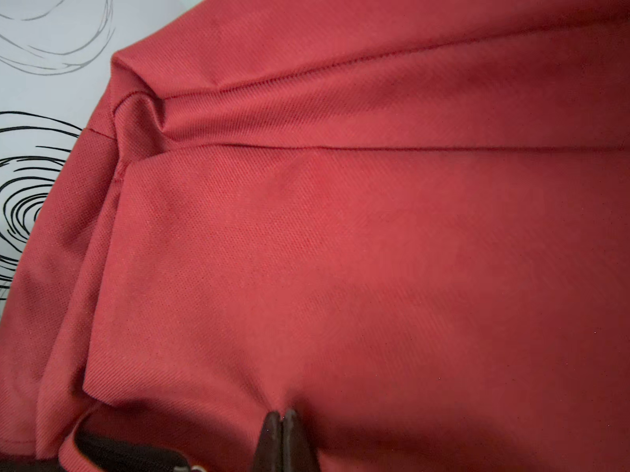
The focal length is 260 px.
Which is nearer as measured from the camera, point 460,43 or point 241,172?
point 460,43

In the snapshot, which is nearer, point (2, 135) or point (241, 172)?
point (241, 172)

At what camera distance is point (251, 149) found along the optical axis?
109 mm

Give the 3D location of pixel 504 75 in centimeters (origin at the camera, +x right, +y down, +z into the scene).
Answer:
(5.3, -4.2, 8.1)

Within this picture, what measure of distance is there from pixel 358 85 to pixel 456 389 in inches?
3.64

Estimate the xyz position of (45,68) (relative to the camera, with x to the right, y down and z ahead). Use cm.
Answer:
(-37.1, -21.6, 32.3)

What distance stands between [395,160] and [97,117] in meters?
0.15

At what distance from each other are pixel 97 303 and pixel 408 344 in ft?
0.47

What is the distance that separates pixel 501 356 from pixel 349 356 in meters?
0.04

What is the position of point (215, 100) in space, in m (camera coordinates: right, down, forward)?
(-0.044, -0.055, 0.111)

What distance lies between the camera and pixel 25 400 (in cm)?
11.2

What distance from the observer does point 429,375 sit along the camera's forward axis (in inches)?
3.28

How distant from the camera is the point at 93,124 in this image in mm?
129

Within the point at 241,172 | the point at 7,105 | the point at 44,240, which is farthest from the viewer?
the point at 7,105

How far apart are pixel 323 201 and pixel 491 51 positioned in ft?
0.20

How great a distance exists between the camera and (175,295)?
0.11 m

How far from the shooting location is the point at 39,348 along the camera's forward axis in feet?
0.40

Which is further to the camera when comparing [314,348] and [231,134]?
[231,134]

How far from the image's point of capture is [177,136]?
4.79 inches

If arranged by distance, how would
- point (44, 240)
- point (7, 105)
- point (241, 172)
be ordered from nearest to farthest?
point (241, 172) → point (44, 240) → point (7, 105)

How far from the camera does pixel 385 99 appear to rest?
0.297ft

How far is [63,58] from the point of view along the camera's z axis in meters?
0.33
